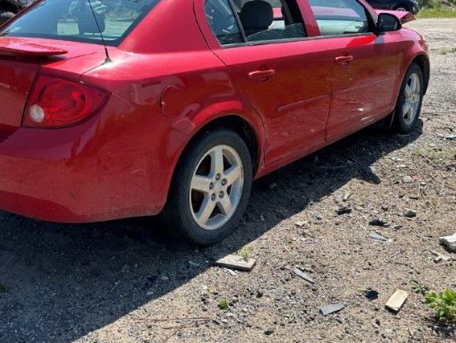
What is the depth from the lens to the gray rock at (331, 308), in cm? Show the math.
Edges: (319, 312), (344, 305)
Physical size across the view ~ 12.7 cm
Apparent size = sqrt((344 - 319)**2 + (312 - 305)**2) = 26 px
Focal length ~ 550 px
Depth = focal length * physical size / apparent size = 550 * 12.7 / 26 = 268.7 cm
